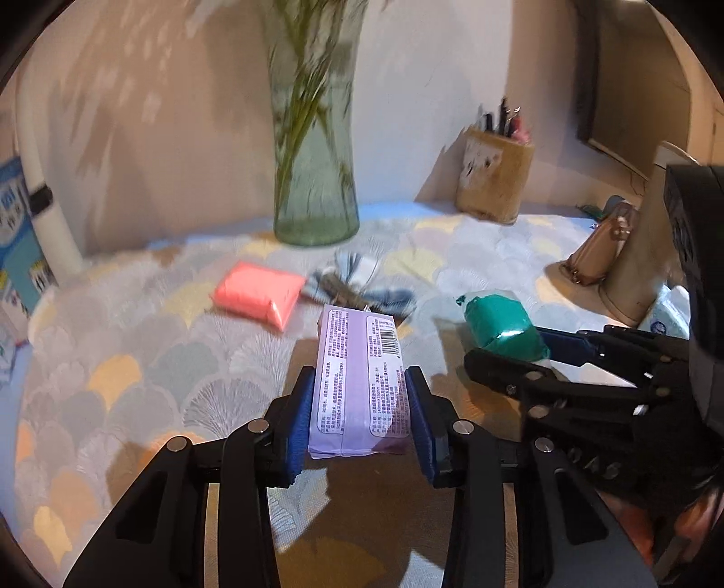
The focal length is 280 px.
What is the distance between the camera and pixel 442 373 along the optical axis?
163mm

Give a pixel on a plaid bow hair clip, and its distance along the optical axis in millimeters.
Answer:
(357, 289), 204 millimeters

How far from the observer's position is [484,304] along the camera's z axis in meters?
0.157

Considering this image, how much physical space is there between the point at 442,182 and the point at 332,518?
0.406 metres

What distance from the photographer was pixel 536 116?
31.3 centimetres

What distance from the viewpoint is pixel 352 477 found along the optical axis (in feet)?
0.384

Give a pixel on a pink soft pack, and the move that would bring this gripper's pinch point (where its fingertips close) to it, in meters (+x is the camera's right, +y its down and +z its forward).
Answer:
(257, 294), offset (-0.068, -0.040, 0.048)

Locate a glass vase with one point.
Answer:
[312, 180]

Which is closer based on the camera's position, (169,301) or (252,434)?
(252,434)

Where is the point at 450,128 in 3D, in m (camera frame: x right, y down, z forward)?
(0.125, -0.237, 0.310)

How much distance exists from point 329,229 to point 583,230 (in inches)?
17.60

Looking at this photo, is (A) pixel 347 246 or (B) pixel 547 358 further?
(A) pixel 347 246

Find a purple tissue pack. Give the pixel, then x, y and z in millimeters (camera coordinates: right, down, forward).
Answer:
[357, 362], at (-1, 26, 118)

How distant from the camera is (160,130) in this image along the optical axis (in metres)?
0.207

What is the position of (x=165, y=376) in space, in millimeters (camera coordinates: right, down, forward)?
(-128, 49, 148)

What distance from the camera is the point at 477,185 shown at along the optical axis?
1.029ft

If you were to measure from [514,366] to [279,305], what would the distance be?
0.475 feet

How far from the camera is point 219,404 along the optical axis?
5.52 inches

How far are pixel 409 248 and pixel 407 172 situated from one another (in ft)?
0.483

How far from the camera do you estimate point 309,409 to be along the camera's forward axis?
9.8 cm

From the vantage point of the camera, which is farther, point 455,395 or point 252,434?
point 455,395
